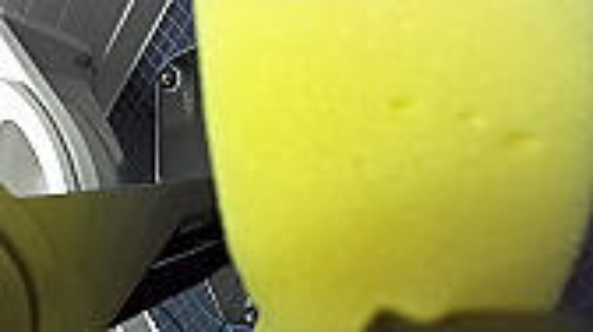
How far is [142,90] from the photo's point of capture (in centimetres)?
106.7

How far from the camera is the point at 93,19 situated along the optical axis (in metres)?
0.84

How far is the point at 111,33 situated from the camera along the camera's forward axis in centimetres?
90.8

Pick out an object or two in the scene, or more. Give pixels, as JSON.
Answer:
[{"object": "sponge", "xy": [397, 160]}]

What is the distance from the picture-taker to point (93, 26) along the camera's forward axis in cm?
85.2

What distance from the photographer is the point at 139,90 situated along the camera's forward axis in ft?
3.52
